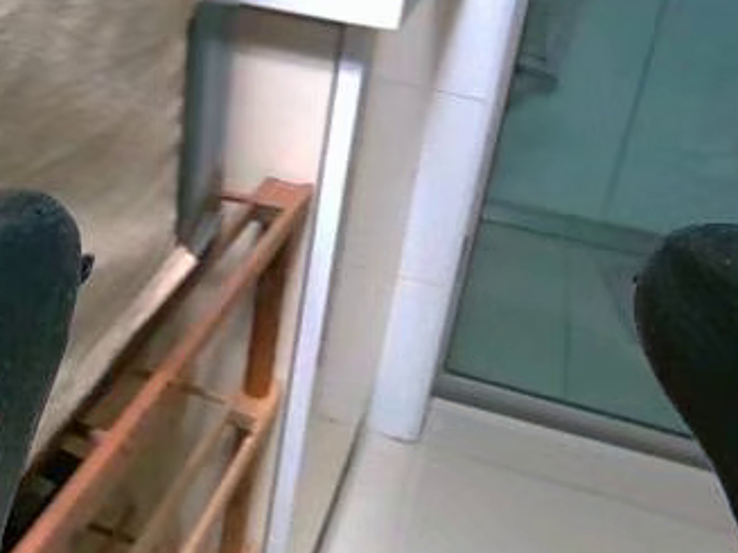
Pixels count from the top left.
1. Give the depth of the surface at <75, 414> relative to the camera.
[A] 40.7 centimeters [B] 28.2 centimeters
[A]
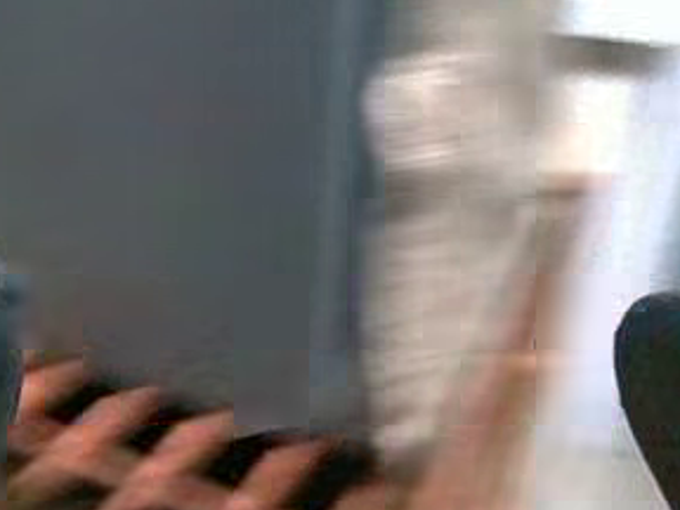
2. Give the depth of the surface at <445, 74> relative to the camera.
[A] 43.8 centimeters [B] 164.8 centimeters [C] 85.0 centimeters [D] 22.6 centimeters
[A]
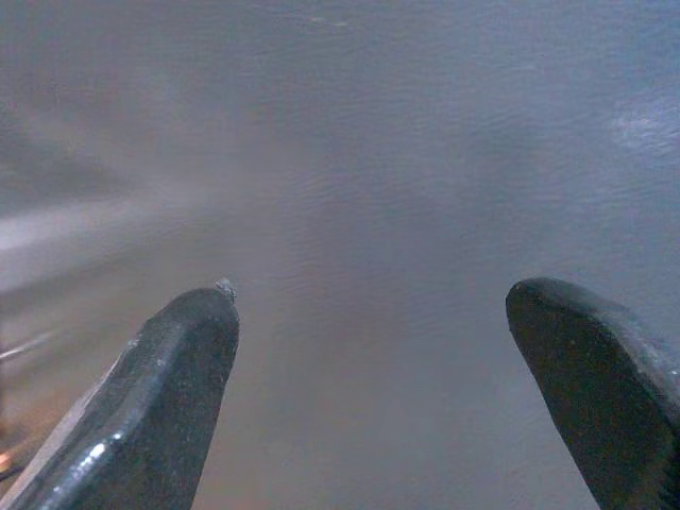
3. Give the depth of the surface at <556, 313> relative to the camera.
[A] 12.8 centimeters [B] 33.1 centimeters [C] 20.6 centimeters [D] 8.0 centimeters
[D]
